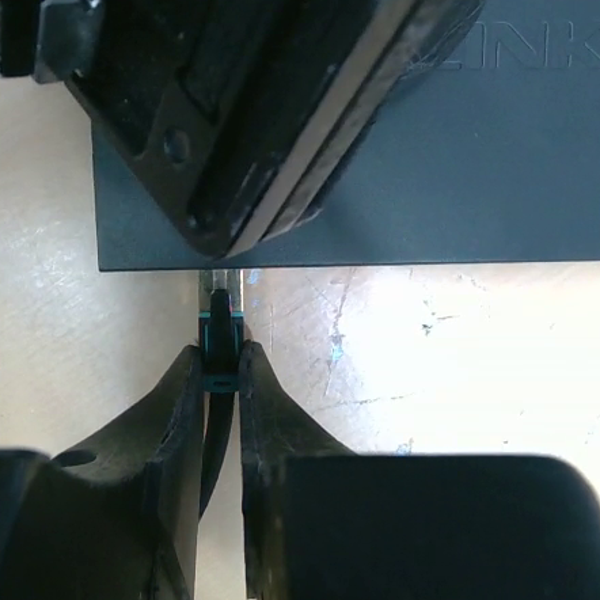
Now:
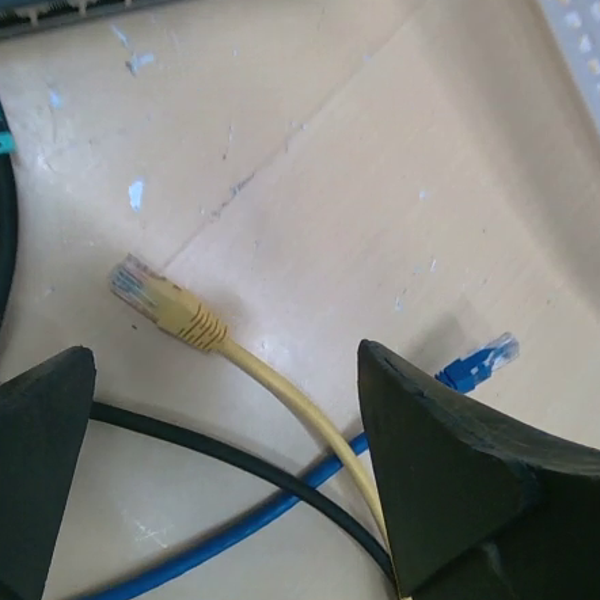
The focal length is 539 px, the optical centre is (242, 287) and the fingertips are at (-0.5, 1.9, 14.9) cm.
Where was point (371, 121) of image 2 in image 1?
out of view
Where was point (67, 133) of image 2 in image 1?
[338, 392]
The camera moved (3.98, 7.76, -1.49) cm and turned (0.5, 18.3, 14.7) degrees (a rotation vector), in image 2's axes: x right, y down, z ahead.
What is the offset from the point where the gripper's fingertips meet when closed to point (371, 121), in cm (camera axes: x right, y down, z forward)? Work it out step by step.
In image 1: out of view, so can't triangulate
Depth by eye ≈ 20.5 cm
Right of the camera = (x − centre x) × depth ÷ focal length = (371 − 242) × 20.5 ÷ 539 = 4.9 cm
Down from the camera = (y − centre y) × depth ÷ focal length = (121 − 287) × 20.5 ÷ 539 = -6.3 cm
Offset = (right, down, depth) − fingertips = (4.9, -6.3, 20.5) − (-0.5, 1.9, 14.9) = (5.4, -8.2, 5.6) cm
If I closed now, would that point be between the fingertips? no
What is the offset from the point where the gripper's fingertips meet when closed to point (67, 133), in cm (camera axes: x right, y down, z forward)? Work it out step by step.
In image 1: (338, 392)
Lens distortion: small
Corrected for the turn = (338, 392) rotated by (-0.5, -18.3, -14.7) degrees = (190, 390)
Shift in y = 390 − 133 = 257 px
Pixels from centre = 390 − 287 = 103 px
Depth = (focal length × move down − pixels from centre × move ahead) ÷ shift = (539 × 7.76 − 103 × (-1.49)) ÷ 257 = (4182.64 − (-153.47)) ÷ 257 = 4336.11 ÷ 257 = 16.9 cm
Right of the camera = (x − centre x) × depth ÷ focal length = (67 − 242) × 16.9 ÷ 539 = -5.5 cm
Down from the camera = (y − centre y) × depth ÷ focal length = (133 − 287) × 16.9 ÷ 539 = -4.8 cm
Offset = (right, down, depth) − fingertips = (-5.5, -4.8, 16.9) − (-0.5, 1.9, 14.9) = (-5.0, -6.7, 2.0) cm
If I closed now, would that point be between the fingertips? no
